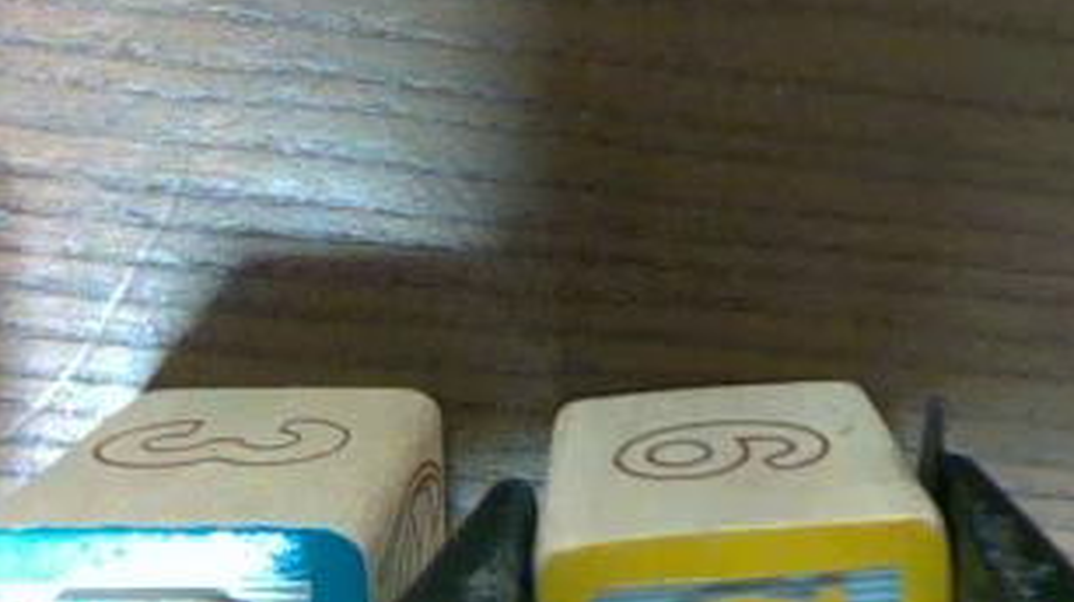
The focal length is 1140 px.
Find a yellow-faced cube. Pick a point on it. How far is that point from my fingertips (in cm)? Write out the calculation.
Where the fingertips would meet: at (707, 575), depth ≈ 9.5 cm
Yellow-faced cube: at (739, 551), depth ≈ 8.0 cm
Ahead = object depth - fingertip depth = 8.0 - 9.5 = -1.5 cm
Right of the fingertips ≈ 0.2 cm
Down from the fingertips ≈ -0.7 cm
Distance = √(ahead² + right² + down²) = √((-1.5)² + 0.2² + (-0.7)²) = 1.7 cm
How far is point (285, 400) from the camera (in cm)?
10.5
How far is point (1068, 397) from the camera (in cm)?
11.2
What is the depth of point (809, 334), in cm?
11.0
